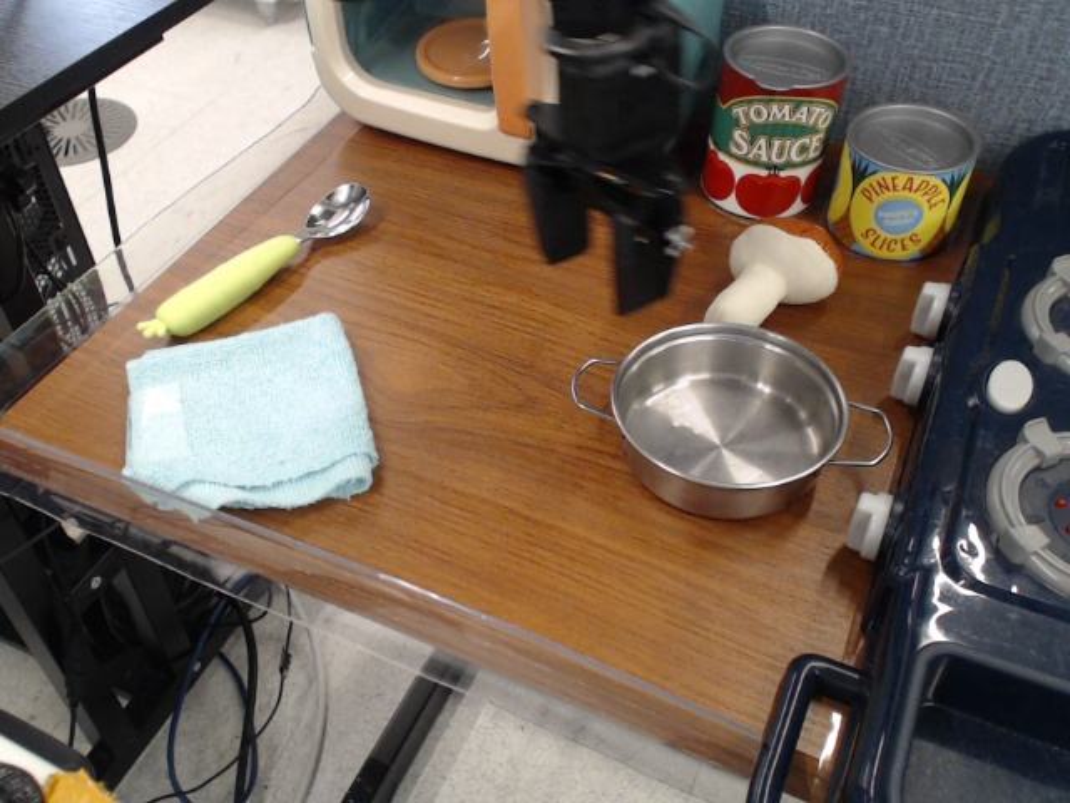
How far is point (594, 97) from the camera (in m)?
0.389
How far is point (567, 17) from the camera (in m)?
0.379
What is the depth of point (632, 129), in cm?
40.6
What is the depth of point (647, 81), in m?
0.397
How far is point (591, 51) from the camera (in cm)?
37.5
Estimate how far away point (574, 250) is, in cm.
47.8
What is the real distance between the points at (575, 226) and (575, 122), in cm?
7.2
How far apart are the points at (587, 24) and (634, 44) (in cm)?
1.9
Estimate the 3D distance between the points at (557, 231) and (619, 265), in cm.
6.1
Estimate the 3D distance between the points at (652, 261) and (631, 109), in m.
0.063
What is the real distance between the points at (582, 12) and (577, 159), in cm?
5.8
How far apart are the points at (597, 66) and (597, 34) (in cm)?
1.1
